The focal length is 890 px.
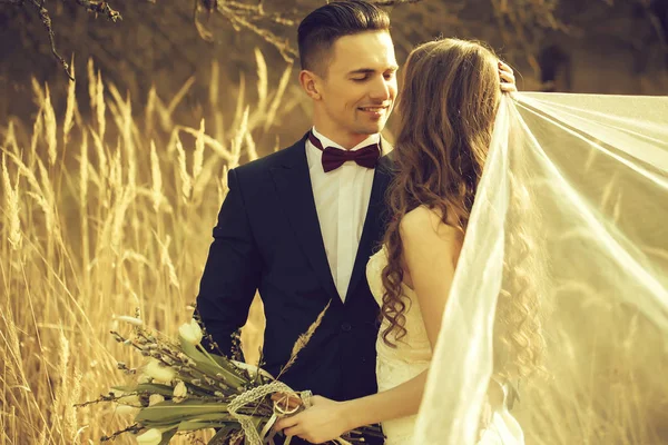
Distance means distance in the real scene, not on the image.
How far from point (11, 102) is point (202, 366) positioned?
435 centimetres

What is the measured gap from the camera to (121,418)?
307cm

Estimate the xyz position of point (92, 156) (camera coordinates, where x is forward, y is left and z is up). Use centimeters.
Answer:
(670, 181, 50)

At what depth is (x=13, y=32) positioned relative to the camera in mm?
5609

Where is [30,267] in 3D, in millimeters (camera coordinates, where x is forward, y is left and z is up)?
(3631, 1237, -184)

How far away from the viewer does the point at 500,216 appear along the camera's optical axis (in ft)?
5.62

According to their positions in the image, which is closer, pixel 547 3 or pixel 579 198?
pixel 579 198

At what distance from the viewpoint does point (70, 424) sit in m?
2.69

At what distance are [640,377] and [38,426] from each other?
212 centimetres

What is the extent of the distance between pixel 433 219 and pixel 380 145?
0.70m

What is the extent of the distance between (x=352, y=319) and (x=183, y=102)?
13.7ft

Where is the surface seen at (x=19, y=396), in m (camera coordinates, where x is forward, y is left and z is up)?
(3.26, 1.15, -0.64)

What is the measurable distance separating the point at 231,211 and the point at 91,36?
11.8 feet

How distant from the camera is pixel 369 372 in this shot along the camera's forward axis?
237 cm

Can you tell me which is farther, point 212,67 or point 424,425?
point 212,67

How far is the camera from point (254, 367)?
7.32 ft

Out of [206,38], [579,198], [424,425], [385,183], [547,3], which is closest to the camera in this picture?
[424,425]

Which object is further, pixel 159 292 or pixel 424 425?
pixel 159 292

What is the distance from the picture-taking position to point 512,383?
172 centimetres

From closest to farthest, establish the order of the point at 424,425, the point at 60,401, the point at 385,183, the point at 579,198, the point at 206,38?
the point at 424,425 → the point at 579,198 → the point at 385,183 → the point at 60,401 → the point at 206,38

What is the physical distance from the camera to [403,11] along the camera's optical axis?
563cm

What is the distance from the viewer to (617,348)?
186 cm

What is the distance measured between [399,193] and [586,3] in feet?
14.3
